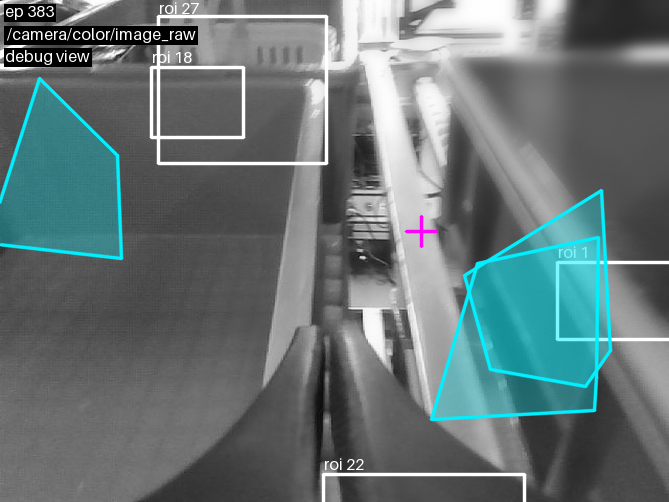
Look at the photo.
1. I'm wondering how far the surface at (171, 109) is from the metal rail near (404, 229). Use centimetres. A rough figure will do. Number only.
24
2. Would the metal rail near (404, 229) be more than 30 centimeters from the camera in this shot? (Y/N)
Y.
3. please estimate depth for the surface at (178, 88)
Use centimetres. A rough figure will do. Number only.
43
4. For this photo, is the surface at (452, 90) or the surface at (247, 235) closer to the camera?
surface at (452, 90)
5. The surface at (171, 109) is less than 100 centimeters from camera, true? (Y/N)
Y.
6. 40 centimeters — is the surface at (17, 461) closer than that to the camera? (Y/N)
Y.
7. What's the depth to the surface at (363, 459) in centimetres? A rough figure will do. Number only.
7
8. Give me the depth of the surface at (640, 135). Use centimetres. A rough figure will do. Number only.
47
